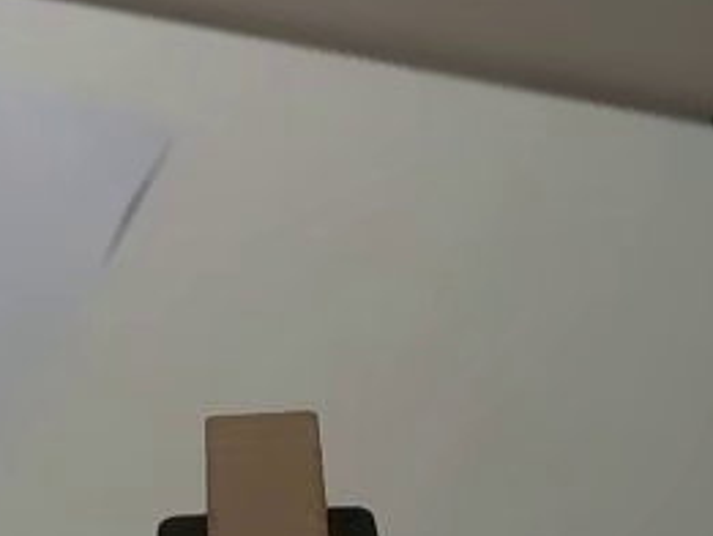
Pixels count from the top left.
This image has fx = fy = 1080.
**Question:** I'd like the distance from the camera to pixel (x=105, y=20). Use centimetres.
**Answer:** About 39.2 cm

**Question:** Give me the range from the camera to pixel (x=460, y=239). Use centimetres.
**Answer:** About 34.5 cm

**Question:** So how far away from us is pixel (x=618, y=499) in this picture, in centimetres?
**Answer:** About 29.4 cm

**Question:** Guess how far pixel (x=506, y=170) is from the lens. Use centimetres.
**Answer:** About 36.9 cm

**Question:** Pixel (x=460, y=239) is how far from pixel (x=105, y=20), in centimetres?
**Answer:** About 15.8 cm

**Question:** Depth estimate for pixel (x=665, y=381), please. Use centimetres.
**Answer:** About 32.2 cm

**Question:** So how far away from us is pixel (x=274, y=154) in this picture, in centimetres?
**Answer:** About 35.7 cm

